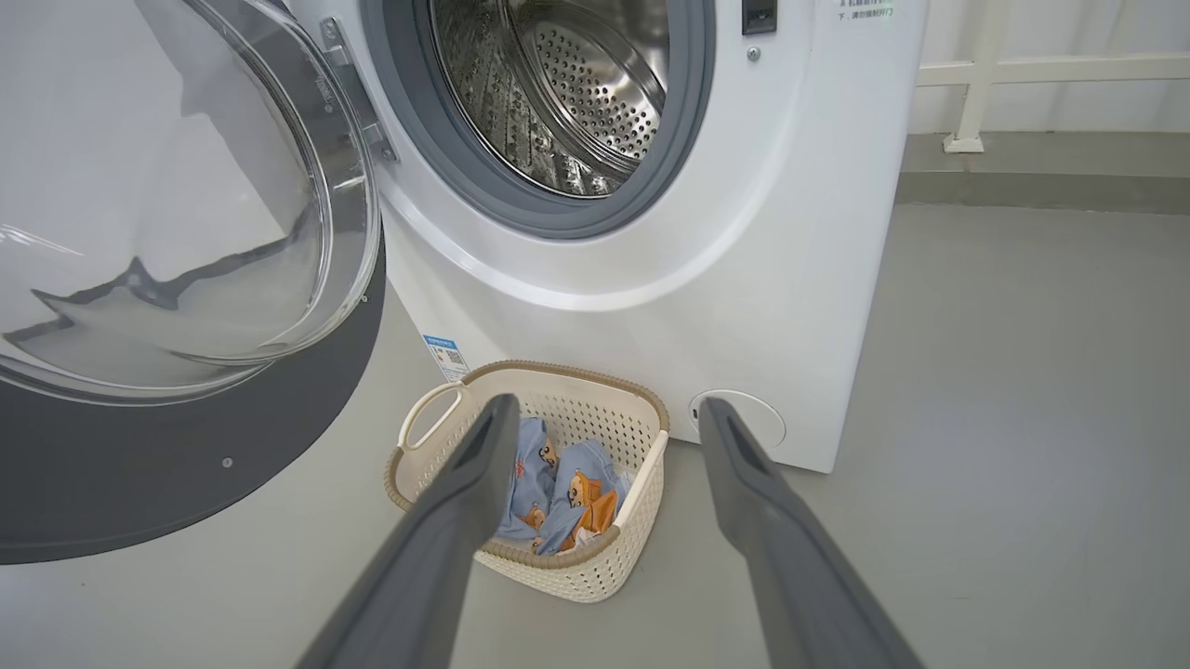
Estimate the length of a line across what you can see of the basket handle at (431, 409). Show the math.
Real span ~ 10.3 cm
Endpoints: (397, 446), (459, 381)
Span in pixels = sqrt((459 - 397)**2 + (446 - 381)**2) = 90 px
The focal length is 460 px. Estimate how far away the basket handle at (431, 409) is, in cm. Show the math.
Distance from the camera = focal length * real span / span in pixels = 460 * 10.3 / 90 = 52.6 cm
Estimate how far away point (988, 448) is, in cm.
50.2
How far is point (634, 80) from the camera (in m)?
0.630
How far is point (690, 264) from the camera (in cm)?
41.8
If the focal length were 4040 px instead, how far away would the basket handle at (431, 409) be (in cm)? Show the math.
Distance from the camera = focal length * real span / span in pixels = 4040 * 10.3 / 90 = 462.4 cm
